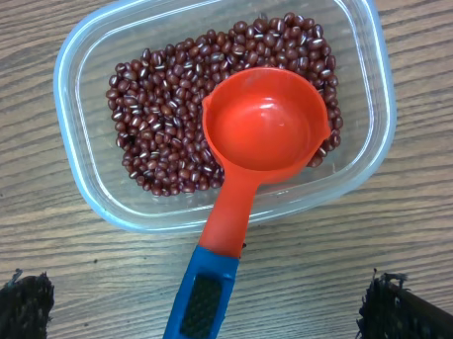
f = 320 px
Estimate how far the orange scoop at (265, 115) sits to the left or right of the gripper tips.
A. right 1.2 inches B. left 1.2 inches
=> A
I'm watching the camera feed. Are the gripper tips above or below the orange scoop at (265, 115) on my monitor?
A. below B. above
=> A
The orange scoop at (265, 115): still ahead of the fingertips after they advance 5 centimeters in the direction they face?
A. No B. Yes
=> B
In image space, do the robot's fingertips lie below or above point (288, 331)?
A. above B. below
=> A
